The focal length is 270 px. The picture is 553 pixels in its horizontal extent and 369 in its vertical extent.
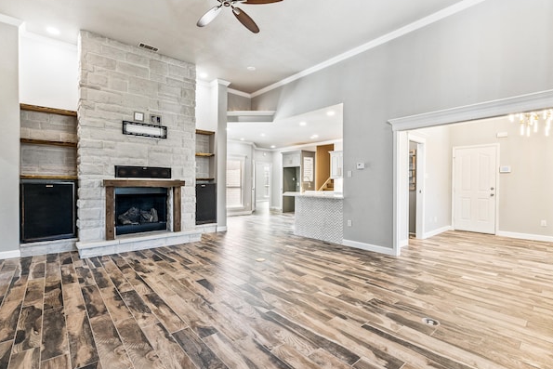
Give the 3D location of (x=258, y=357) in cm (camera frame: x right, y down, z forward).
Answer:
(-12, 116, 182)

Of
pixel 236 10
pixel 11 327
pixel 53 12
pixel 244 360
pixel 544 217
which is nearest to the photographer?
pixel 244 360

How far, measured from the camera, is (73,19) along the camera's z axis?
4203 mm

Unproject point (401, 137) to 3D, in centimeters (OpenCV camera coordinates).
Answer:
(207, -79, 441)

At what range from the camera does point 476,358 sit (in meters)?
1.79

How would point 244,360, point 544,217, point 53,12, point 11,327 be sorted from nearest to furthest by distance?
1. point 244,360
2. point 11,327
3. point 53,12
4. point 544,217

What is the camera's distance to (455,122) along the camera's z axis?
3.68 metres

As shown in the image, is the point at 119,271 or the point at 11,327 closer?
the point at 11,327

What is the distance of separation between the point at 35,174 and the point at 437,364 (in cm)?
597

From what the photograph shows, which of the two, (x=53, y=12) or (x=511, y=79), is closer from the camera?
(x=511, y=79)

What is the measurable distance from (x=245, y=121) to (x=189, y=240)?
339cm

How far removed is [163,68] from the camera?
5352 millimetres

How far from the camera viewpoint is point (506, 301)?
8.68ft

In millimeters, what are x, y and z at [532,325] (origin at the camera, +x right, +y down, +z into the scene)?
(2151, 1187, 2200)

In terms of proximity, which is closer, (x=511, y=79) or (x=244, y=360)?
(x=244, y=360)

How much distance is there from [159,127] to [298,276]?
3.88m

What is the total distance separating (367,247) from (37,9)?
623 cm

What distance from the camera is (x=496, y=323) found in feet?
7.32

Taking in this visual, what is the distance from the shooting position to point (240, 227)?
285 inches

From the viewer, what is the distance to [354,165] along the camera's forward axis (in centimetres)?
490

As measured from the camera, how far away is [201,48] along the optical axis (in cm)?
504

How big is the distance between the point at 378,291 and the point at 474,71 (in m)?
3.11

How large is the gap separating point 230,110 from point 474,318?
6690 mm
